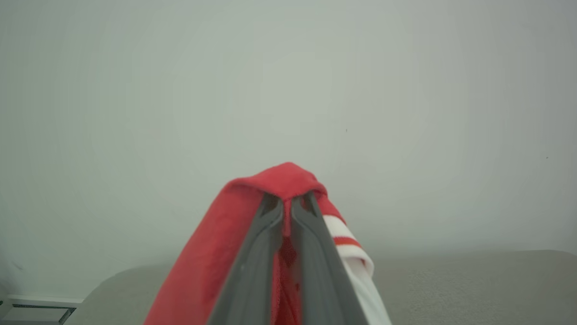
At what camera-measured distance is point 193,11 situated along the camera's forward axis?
0.41 metres

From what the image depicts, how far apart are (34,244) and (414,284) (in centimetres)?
88.7

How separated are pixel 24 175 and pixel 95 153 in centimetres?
19.5

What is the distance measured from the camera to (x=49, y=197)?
0.52m

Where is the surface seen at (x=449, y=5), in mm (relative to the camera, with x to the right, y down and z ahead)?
(297, -290, 418)

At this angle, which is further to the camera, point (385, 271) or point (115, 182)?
point (115, 182)

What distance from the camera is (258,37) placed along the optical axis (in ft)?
1.41

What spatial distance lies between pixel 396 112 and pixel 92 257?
2.687 feet

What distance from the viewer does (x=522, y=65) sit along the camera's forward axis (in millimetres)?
456

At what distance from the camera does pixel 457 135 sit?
1.652ft

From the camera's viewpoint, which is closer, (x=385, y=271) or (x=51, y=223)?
(x=385, y=271)

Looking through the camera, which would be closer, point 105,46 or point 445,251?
point 105,46

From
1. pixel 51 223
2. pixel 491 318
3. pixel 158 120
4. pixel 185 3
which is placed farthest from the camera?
pixel 51 223

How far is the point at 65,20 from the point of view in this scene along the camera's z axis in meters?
0.40

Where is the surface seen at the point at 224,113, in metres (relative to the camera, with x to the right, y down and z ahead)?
(-0.132, -0.101, 0.473)

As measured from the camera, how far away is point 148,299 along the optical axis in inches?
13.43

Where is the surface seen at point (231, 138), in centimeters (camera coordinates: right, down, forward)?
(-12.0, -5.2, 49.1)

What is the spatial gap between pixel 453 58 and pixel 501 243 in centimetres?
50.3

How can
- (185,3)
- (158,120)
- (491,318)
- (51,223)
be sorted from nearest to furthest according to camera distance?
(491,318) → (185,3) → (158,120) → (51,223)

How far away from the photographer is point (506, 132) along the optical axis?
50.5 cm

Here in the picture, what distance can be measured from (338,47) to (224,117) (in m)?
0.26

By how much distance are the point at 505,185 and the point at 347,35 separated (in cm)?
51.3

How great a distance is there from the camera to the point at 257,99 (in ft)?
1.53
